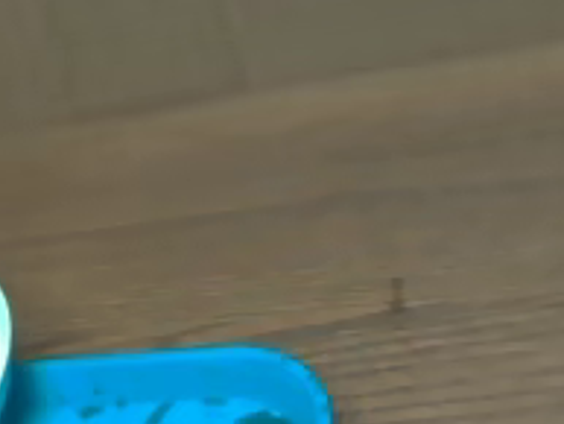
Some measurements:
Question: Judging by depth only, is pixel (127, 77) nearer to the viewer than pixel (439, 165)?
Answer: No

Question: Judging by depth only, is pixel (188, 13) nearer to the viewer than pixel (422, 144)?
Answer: No

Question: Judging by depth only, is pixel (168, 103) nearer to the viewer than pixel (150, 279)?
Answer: No

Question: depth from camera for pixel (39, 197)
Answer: Close to 0.591 m.

